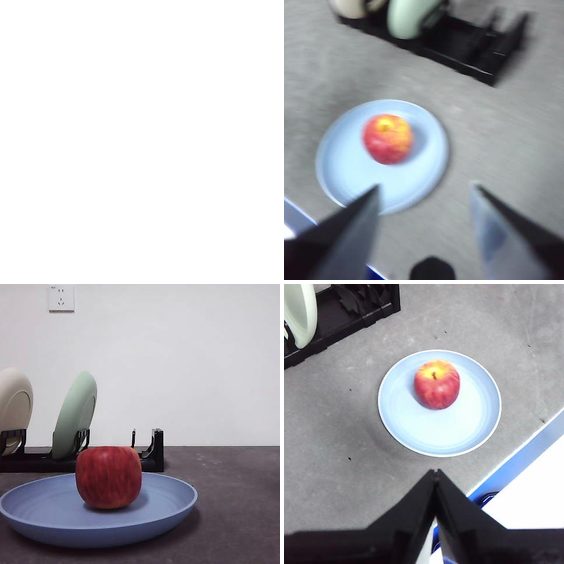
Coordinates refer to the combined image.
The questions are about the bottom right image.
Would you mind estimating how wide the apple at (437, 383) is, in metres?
0.073
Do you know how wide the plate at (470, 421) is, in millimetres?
198
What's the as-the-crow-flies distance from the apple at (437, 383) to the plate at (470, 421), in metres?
0.084
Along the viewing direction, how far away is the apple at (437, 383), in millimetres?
411
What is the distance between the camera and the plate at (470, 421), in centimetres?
43.4
